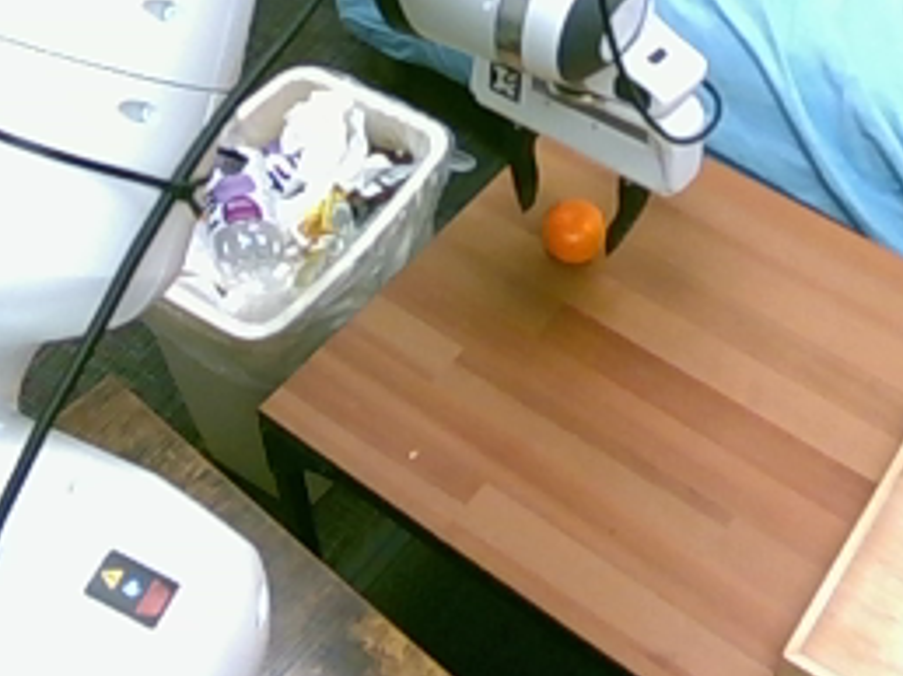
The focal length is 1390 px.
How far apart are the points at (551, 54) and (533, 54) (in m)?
0.013
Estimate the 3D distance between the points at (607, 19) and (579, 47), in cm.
2.5
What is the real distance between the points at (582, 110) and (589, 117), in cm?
0.8
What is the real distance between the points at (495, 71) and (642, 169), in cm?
14.8
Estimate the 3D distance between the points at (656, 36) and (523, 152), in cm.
17.4
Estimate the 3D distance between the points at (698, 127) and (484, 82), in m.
0.187
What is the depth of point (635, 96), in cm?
101.0
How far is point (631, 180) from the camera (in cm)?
108.6
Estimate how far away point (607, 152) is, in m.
1.078
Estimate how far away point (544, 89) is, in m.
1.094
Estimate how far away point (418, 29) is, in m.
0.948
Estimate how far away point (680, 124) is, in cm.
102.4
